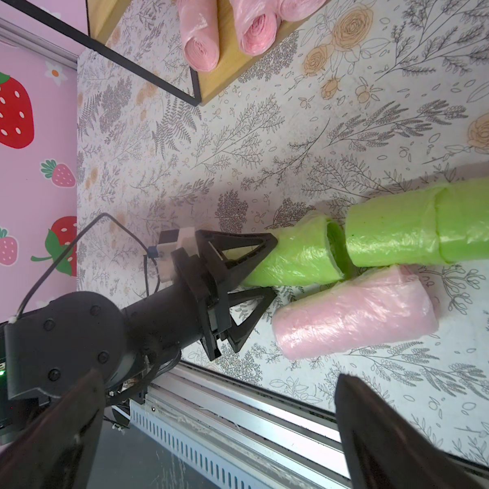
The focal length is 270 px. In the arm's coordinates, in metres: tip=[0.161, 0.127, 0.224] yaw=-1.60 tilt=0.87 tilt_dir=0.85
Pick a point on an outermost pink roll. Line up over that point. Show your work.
Outermost pink roll: pixel (374, 309)
Where the gripper would land: (363, 314)
Error right in the image ≈ 0.008 m
Error up in the image ≈ 0.005 m
Image right, in the arm's axes = (cos(yaw), sin(yaw)) = (cos(-1.60), sin(-1.60)) = (-0.029, -1.000)
Image up, in the arm's axes = (-sin(yaw), cos(yaw)) = (1.000, -0.029)
Move = error right × image right + error up × image up = 0.008 × (-0.029, -1.000) + 0.005 × (1.000, -0.029) = (0.005, -0.008) m
Goal = tip + move = (0.161, 0.127) + (0.005, -0.008) = (0.166, 0.119) m
Length of the move = √(0.005² + (-0.008)²) = 0.009 m
Lined up before moving (within 0.02 m)? 0.009 < 0.02, so yes
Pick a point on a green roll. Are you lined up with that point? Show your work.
Green roll: pixel (309, 258)
Where the gripper would land: (363, 314)
Error right in the image ≈ -0.044 m
Error up in the image ≈ 0.042 m
Image right, in the arm's axes = (cos(yaw), sin(yaw)) = (cos(-1.60), sin(-1.60)) = (-0.029, -1.000)
Image up, in the arm's axes = (-sin(yaw), cos(yaw)) = (1.000, -0.029)
Move = error right × image right + error up × image up = -0.044 × (-0.029, -1.000) + 0.042 × (1.000, -0.029) = (0.043, 0.043) m
Goal = tip + move = (0.161, 0.127) + (0.043, 0.043) = (0.204, 0.170) m
Length of the move = √(0.043² + 0.043²) = 0.061 m
Lined up (within 0.02 m)? 0.061 ≥ 0.02, so no
